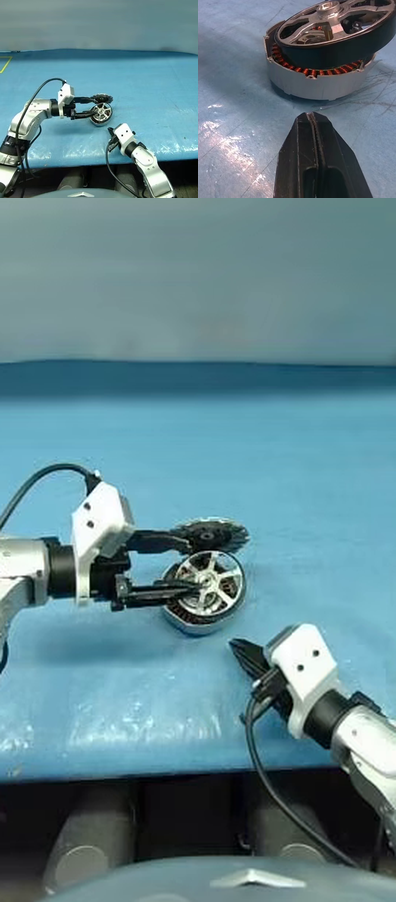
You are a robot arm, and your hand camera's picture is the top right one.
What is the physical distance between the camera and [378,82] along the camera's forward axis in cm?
15.7

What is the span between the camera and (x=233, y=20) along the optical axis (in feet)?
0.772

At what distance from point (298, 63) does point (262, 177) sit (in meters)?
0.079

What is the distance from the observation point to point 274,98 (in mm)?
141

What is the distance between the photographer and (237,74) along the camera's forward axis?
159 millimetres

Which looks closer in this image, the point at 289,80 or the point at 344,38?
the point at 344,38

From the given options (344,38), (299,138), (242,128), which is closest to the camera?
(299,138)

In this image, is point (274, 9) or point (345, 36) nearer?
point (345, 36)

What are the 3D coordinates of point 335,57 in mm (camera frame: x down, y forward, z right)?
(-26, 102, 24)

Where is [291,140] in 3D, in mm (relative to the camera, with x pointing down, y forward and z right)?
(18, 71, -2)

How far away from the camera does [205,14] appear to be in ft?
0.817

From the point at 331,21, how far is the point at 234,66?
10.7cm

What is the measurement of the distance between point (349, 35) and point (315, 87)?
0.145 ft

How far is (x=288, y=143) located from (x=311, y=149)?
0.034ft

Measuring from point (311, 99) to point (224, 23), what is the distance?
0.188 metres

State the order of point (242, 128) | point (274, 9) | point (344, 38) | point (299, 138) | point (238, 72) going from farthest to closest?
point (274, 9) → point (238, 72) → point (242, 128) → point (344, 38) → point (299, 138)

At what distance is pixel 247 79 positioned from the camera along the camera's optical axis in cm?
15.5

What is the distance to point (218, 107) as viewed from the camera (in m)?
0.133

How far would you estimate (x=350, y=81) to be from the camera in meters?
0.125

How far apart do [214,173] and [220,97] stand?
0.065 m

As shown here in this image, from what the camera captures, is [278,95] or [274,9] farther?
[274,9]

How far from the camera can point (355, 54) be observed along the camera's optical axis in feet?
0.328

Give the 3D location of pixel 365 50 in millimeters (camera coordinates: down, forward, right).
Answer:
(-29, 99, 41)
